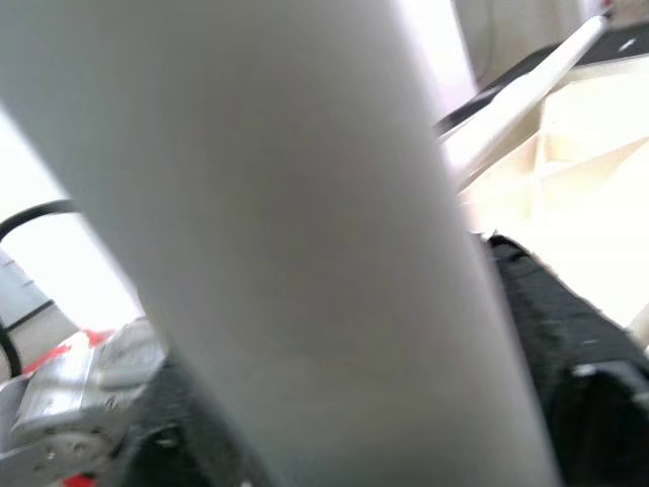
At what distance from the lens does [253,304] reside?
5.5 cm

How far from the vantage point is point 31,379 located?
21.3 centimetres

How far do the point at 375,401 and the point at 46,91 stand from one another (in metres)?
0.058

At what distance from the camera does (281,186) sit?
4.8 centimetres

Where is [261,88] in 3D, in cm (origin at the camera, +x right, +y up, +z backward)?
(-0.7, 1.6, -4.5)

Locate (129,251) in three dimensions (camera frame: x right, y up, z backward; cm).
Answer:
(-2.7, -0.2, -5.6)

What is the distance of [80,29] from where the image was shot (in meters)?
0.043

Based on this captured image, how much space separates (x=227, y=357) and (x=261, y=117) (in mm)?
35

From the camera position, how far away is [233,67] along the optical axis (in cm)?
4.4

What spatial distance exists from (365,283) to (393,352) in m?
0.012

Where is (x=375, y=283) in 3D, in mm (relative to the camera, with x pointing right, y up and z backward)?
(7, -6, -54)

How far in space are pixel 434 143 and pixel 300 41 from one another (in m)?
0.021

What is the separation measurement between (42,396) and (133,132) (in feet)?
0.710

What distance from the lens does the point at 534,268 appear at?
7.3cm

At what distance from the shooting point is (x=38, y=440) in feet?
0.639

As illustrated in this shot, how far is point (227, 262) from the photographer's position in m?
0.052

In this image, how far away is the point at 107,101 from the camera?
0.151ft

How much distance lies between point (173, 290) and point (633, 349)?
0.065 metres
